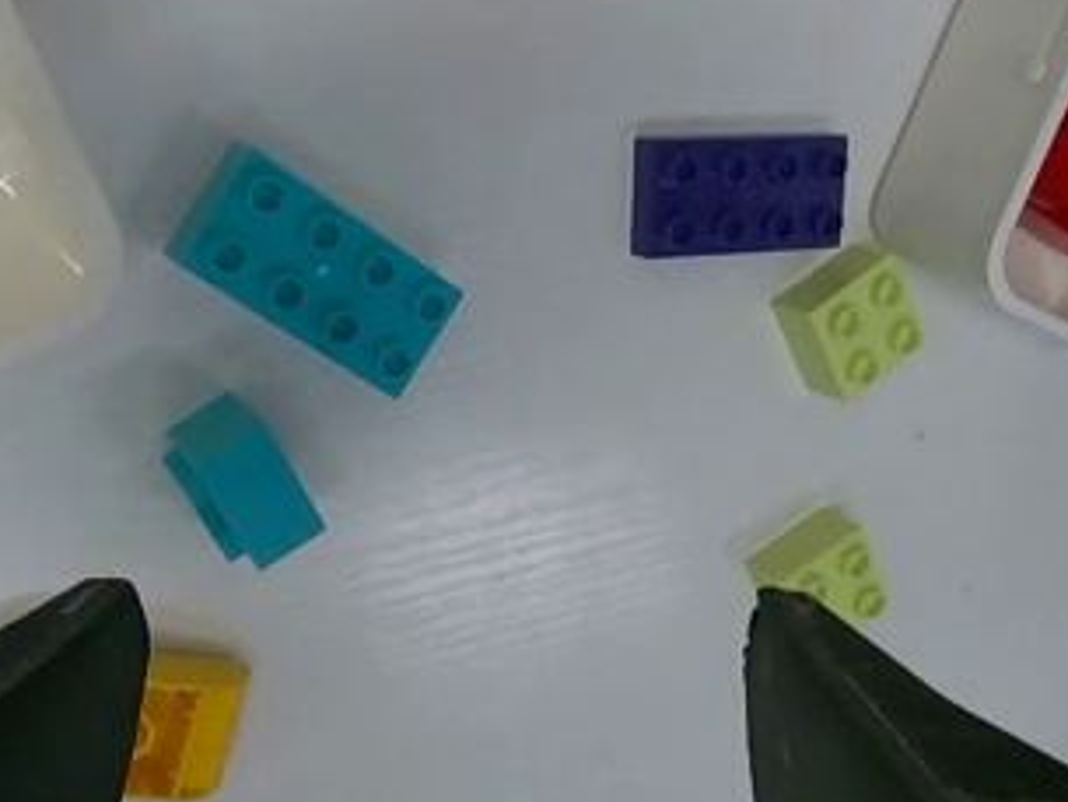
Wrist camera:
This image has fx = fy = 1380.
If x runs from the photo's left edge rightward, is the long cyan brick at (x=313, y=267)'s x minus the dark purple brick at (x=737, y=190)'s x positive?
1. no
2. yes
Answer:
1
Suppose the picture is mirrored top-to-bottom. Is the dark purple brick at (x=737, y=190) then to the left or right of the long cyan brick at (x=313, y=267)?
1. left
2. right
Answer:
2
